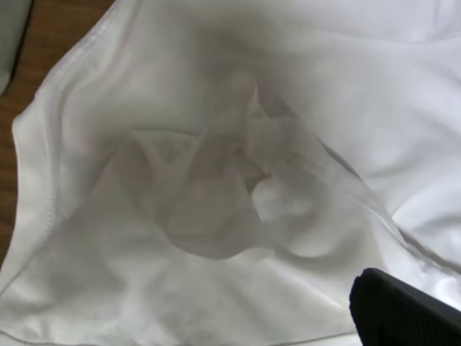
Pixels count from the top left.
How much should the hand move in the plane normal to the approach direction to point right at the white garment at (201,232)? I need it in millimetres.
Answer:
Move the gripper 15 millimetres right and 54 millimetres down.
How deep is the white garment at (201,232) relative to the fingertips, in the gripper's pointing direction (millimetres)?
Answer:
95 millimetres along the approach axis.
